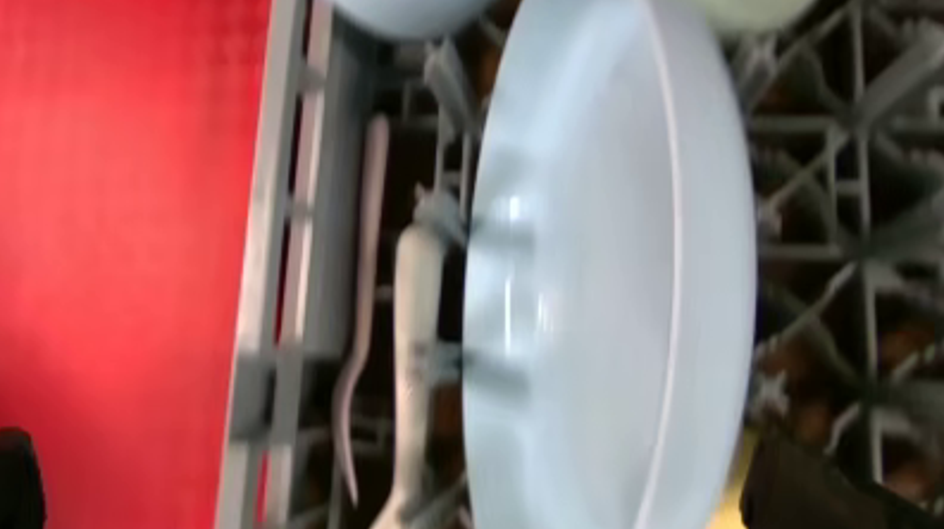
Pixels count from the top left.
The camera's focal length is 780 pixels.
need to line the fingers up with the plate at (616, 258), which way, left or right?
right
How much more forward travel do the fingers need to be level with the plate at (616, 258)? Measure in metres.
0.135
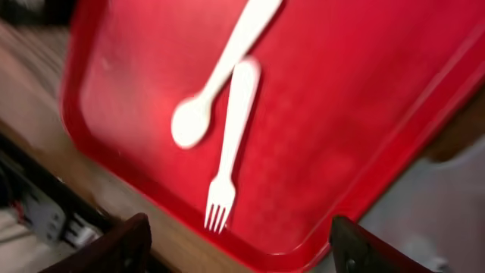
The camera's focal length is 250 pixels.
need to line the fingers up with the white spoon at (220, 76), which way, left or right?
left
How much more forward travel do the fingers need to be level with the white spoon at (220, 76)? Measure in metres.
0.142
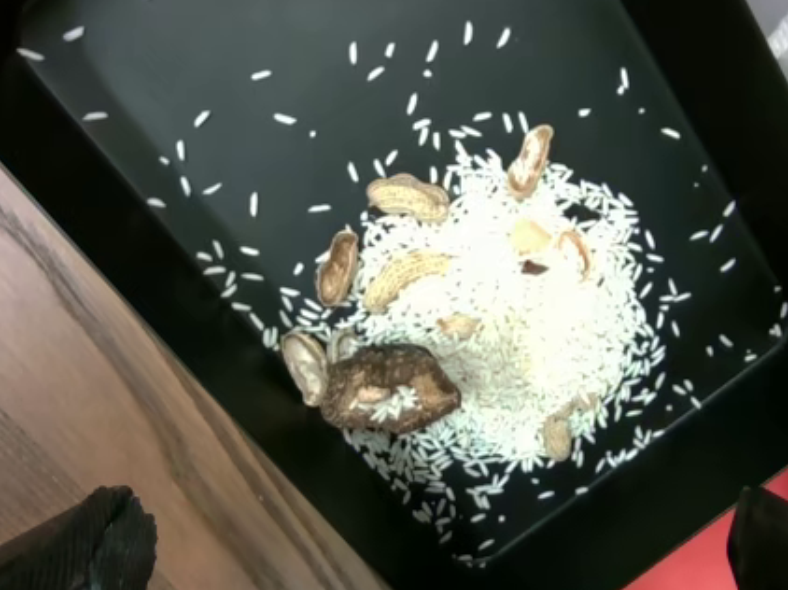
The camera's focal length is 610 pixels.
need to line the fingers up with the black tray at (124, 137), which way, left or right?
left
How much more forward travel do the fingers need to be level with the black tray at (124, 137)? Measure in metres.
0.123
